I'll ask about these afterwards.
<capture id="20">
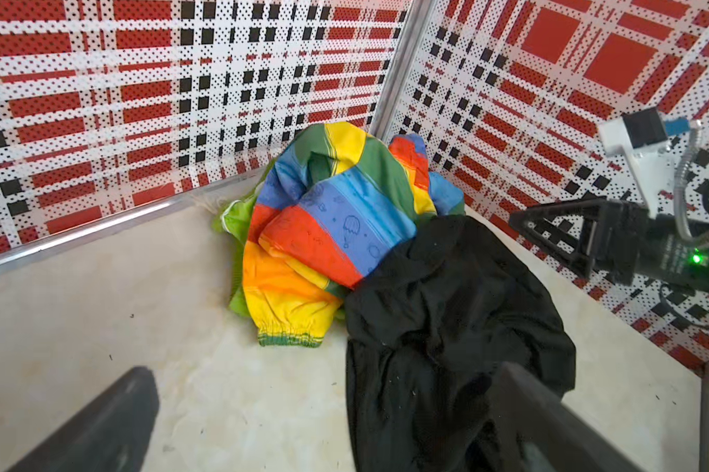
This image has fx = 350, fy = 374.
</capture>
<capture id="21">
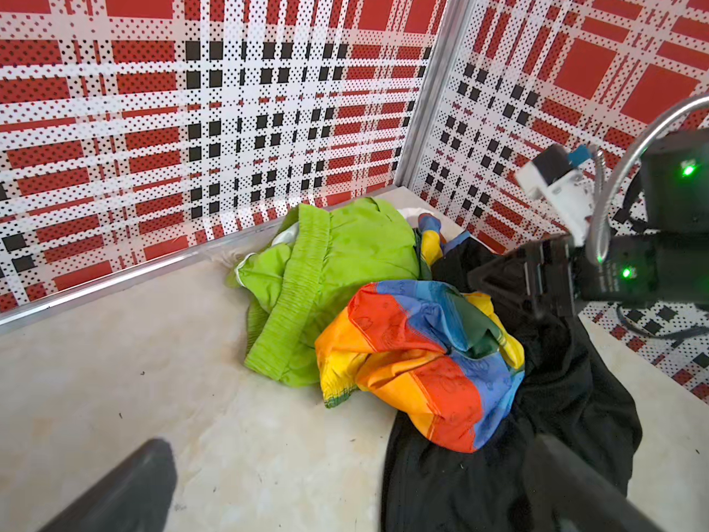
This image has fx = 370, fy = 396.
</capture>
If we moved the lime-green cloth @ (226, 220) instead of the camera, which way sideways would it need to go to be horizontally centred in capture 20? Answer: Right
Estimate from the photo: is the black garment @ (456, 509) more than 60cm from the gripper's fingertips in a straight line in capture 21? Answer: No
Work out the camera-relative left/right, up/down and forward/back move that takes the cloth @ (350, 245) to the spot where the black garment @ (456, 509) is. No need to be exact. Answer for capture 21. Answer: Right 11cm, down 26cm, back 13cm
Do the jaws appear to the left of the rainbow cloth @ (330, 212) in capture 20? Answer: Yes
